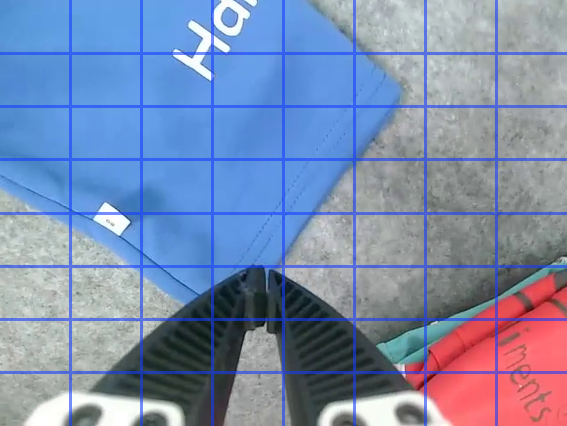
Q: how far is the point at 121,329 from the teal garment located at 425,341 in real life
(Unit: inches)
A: about 6.7 inches
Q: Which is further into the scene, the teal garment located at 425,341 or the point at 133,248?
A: the teal garment located at 425,341
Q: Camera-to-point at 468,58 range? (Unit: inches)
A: about 8.0 inches
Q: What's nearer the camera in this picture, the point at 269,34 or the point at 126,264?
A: the point at 269,34
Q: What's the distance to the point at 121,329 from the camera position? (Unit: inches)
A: about 8.9 inches
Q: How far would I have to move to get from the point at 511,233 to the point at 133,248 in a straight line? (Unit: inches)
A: about 8.2 inches
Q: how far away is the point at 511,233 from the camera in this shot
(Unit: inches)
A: about 9.1 inches
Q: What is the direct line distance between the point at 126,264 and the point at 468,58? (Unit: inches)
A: about 8.2 inches
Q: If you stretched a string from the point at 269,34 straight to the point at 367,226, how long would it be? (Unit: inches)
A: about 4.3 inches
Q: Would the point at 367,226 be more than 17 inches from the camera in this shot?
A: no
